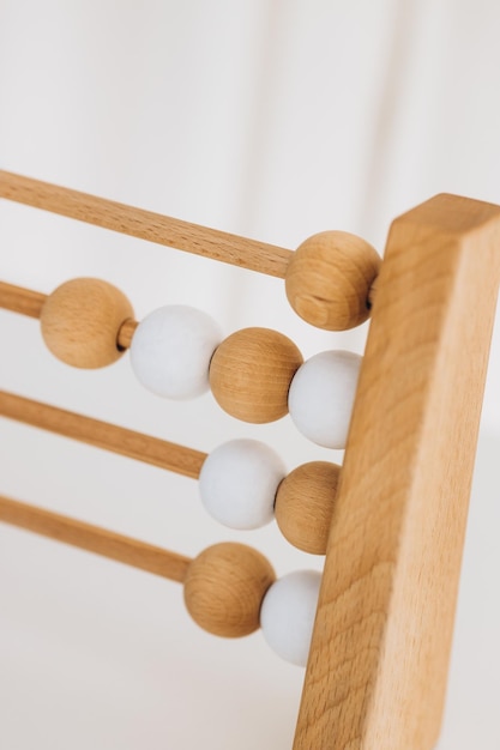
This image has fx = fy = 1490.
**Question:** Camera distance of the round bead at column 332, row 279?
A: 35.3 centimetres
B: 24.8 centimetres
**Answer:** A

**Question:** Estimate the real-world distance between the glossy white bead at column 325, row 397 and the light brown bead at column 227, row 588.
A: 7.7 centimetres
B: 11.8 centimetres
C: 5.1 centimetres
**Answer:** A

**Question:** Tell me how far into the scene the glossy white bead at column 325, row 397 sits, measured from the camera.
A: 63.9 centimetres
B: 36.4 centimetres
**Answer:** B

